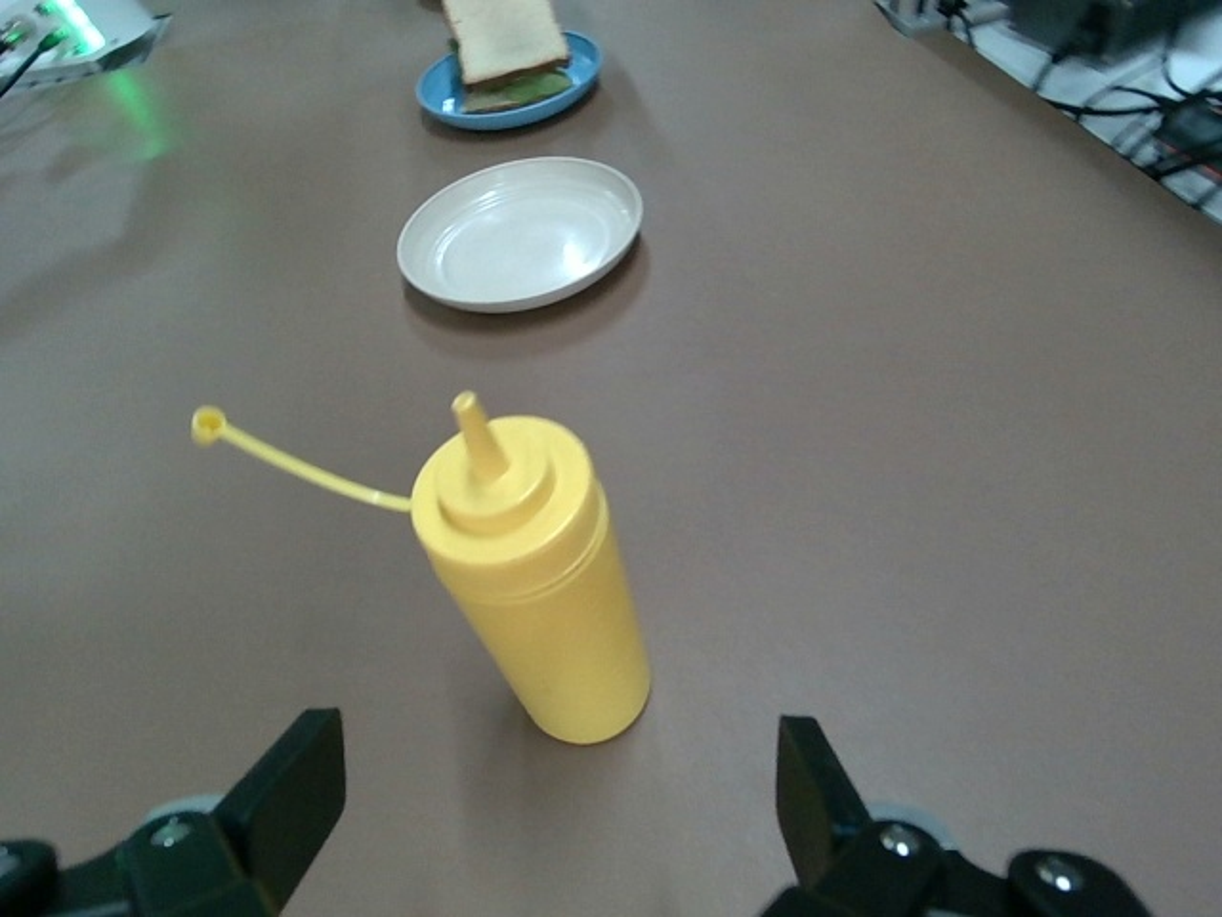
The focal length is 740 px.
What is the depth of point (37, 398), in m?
0.57
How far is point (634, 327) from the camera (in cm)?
52.6
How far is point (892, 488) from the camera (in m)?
0.41
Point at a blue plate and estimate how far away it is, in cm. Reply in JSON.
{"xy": [440, 90], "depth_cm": 79.2}
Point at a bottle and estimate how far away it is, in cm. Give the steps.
Position in the image: (510, 520)
Edges: (455, 599), (613, 534)
Span in pixels = √((613 − 455)² + (599 − 534)²) = 171 px
True span ≈ 5.7 cm
Depth = focal length × true span ÷ span in pixels = 740 × 5.7 ÷ 171 = 24.7 cm
